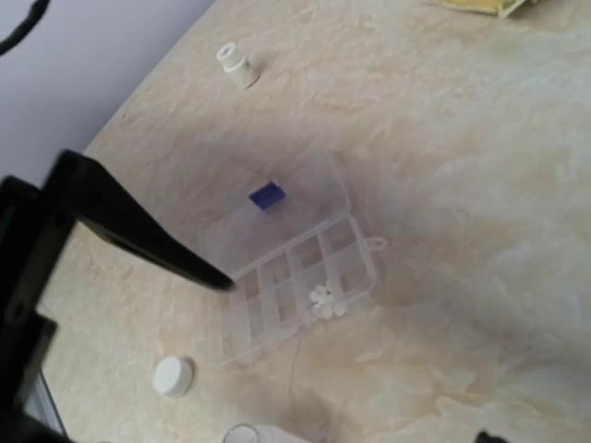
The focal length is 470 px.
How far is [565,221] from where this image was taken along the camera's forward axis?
0.783 ft

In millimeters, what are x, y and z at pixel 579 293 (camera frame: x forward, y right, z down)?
(214, 145, 36)

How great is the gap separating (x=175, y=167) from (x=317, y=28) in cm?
23.2

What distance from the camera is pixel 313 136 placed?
0.411m

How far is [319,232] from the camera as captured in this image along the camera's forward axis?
1.117 feet

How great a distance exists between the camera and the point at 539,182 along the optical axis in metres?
0.261

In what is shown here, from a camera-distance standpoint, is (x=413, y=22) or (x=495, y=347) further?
(x=413, y=22)

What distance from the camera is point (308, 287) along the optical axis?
1.040ft

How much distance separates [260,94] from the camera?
1.672 ft

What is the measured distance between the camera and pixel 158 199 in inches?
19.88

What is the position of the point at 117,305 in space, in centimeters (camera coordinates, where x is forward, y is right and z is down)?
(43.6, -16.8, 8.0)

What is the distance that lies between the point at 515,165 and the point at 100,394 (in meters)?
0.371

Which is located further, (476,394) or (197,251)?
(197,251)

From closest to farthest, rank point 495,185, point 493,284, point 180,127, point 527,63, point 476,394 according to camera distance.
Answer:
point 476,394 < point 493,284 < point 495,185 < point 527,63 < point 180,127

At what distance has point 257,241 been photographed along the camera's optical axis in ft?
1.226

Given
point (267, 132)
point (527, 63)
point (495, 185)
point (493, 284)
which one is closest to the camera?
point (493, 284)

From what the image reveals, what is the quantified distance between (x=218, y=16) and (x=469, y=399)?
73.3 centimetres

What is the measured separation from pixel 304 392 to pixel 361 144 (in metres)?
0.196

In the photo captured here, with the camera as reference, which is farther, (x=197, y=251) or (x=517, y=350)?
(x=197, y=251)

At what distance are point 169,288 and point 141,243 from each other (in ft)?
0.776

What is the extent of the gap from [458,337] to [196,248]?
25.0 centimetres

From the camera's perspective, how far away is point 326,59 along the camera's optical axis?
1.557 ft

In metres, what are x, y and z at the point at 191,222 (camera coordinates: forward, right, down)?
(0.443, -0.095, 0.001)
